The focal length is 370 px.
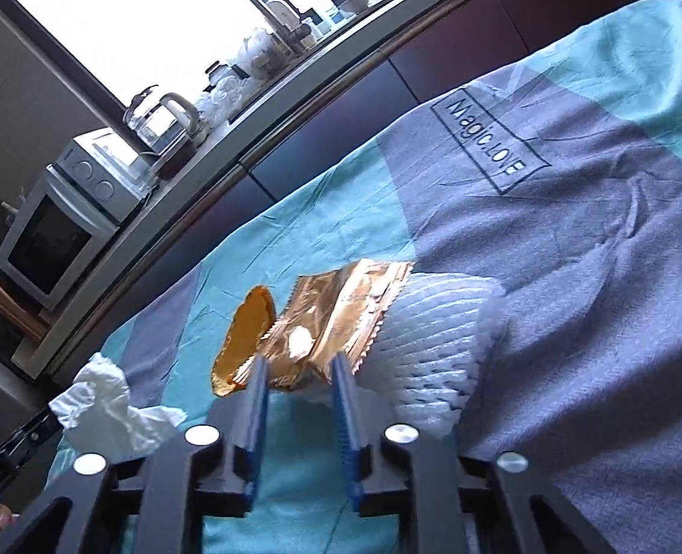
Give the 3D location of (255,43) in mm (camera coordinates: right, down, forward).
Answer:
(-225, -668, 877)

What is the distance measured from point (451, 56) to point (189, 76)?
901 millimetres

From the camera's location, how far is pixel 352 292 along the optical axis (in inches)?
6.41

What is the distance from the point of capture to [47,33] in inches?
30.55

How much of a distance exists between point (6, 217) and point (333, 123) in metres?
1.184

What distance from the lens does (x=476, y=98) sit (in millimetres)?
285

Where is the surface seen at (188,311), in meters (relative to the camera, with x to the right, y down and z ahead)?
(-0.171, 0.039, 0.387)

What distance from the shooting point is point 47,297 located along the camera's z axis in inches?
30.84

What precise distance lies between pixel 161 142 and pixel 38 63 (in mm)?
587

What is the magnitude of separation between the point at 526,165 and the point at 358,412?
0.189m

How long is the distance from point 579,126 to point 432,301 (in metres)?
0.164

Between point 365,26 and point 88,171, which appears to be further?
point 88,171

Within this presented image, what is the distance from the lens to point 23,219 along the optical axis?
2.184 feet

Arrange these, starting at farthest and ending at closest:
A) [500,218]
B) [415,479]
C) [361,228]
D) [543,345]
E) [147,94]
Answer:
[147,94] > [361,228] > [500,218] > [543,345] > [415,479]

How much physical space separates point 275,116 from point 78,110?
32.61 inches

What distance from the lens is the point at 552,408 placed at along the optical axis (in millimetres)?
110

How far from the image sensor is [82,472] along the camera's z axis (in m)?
0.055

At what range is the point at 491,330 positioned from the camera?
141 millimetres

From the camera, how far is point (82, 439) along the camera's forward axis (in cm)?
20.4

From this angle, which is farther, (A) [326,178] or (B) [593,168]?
(A) [326,178]

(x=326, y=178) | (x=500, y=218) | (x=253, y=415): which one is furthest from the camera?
(x=326, y=178)

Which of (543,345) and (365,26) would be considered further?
(365,26)

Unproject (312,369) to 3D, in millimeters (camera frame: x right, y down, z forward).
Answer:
(-11, 38, 148)
